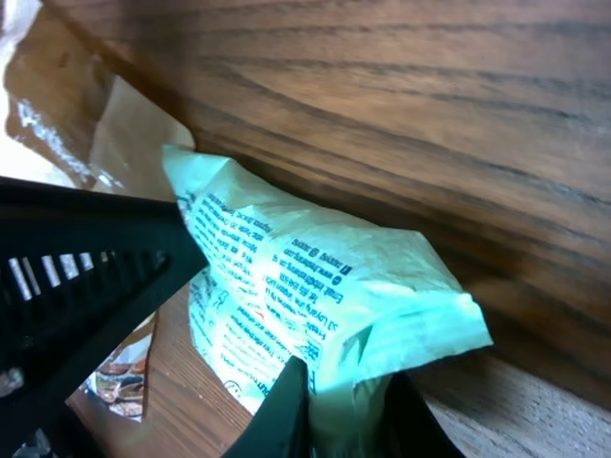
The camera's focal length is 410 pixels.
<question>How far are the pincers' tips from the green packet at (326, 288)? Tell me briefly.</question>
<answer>The Euclidean distance from the gripper fingertips to the green packet at (326, 288) is 1.0 in.</answer>
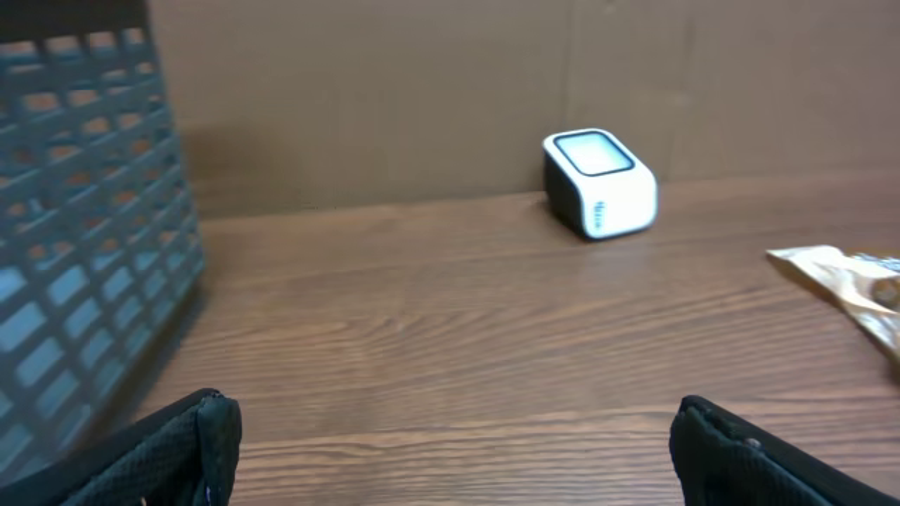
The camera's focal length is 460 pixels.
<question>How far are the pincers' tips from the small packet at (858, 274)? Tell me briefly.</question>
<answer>The Euclidean distance from the gripper fingertips to the small packet at (858, 274) is 16.4 in.</answer>
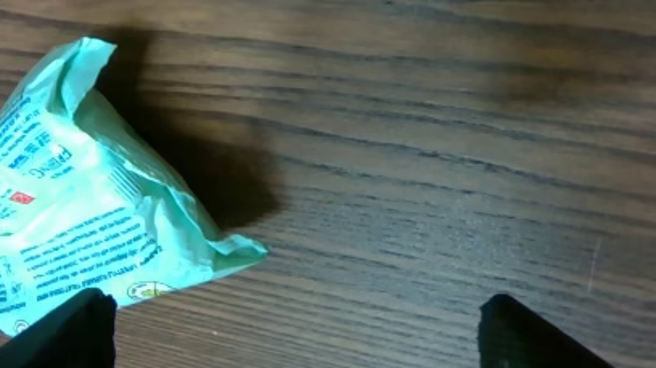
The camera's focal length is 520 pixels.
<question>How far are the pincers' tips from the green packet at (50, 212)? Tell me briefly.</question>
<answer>The Euclidean distance from the gripper fingertips to the green packet at (50, 212) is 3.3 in.</answer>
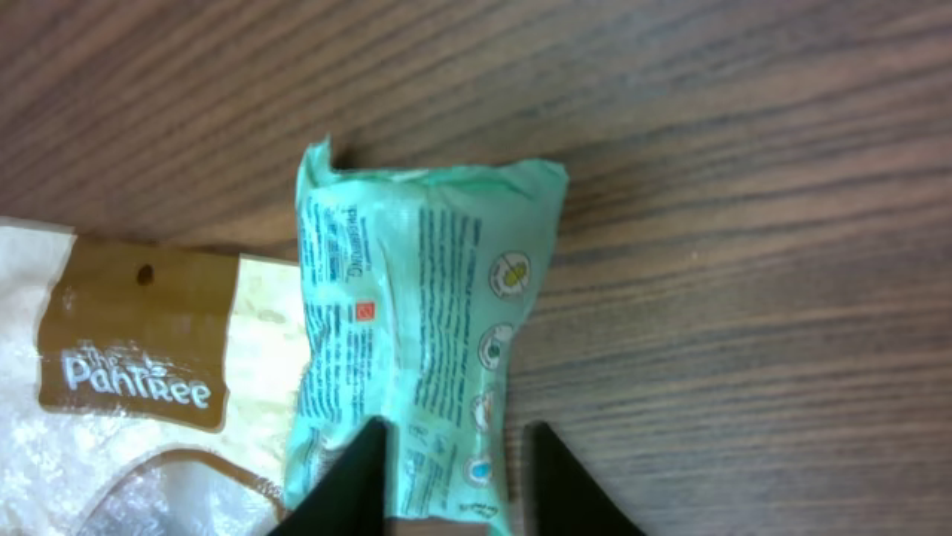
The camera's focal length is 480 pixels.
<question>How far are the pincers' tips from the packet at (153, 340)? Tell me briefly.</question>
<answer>The Euclidean distance from the gripper fingertips to the packet at (153, 340) is 5.1 in.</answer>
